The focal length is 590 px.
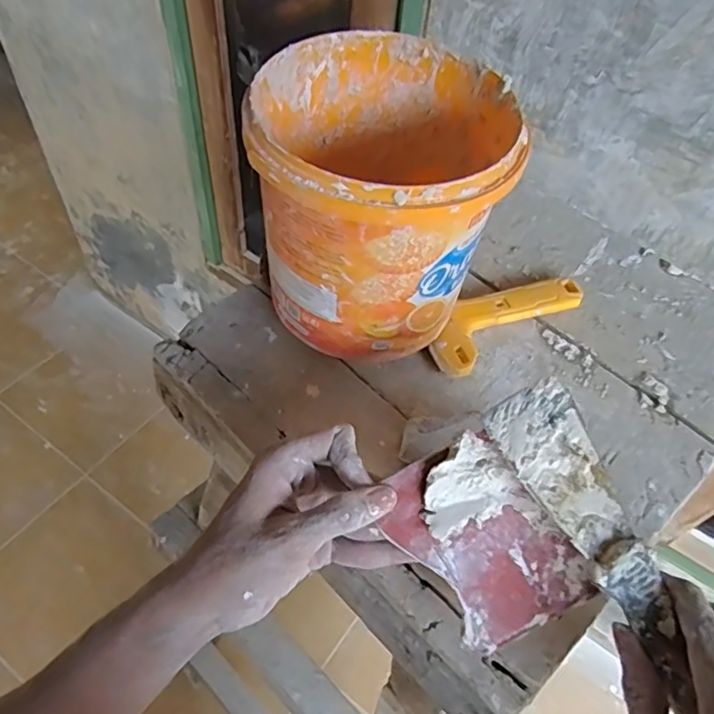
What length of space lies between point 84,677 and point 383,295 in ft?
0.855

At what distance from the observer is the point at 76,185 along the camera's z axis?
1.539 m

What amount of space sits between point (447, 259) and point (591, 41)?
16.77 inches

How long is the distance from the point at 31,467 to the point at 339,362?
1.382 m

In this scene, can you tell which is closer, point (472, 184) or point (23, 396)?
point (472, 184)

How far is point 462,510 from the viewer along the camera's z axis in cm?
30.4

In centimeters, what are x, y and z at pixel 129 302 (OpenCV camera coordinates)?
(-67.7, -16.1, 175.9)

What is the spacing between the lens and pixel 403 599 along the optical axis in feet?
1.128

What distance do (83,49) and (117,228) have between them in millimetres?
484

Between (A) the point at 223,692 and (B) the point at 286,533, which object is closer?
(B) the point at 286,533

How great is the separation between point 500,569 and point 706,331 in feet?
0.989

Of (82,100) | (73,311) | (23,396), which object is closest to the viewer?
(82,100)

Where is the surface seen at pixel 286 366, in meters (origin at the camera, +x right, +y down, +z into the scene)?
(-0.053, 0.007, 0.442)

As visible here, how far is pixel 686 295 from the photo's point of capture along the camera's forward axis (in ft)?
1.661

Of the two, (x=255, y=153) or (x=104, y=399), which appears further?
(x=104, y=399)

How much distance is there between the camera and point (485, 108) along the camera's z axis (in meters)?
0.381

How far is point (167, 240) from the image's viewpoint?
142.5 centimetres

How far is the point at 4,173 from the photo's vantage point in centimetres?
218.8

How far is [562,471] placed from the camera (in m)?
0.301

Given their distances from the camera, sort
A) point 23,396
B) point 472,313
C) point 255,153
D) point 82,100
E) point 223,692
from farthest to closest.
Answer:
1. point 23,396
2. point 82,100
3. point 223,692
4. point 472,313
5. point 255,153

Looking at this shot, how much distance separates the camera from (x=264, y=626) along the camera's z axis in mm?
628

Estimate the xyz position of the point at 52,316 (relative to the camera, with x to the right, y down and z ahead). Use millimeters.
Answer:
(-925, -124, 1793)

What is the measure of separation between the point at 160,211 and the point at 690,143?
1.108 m
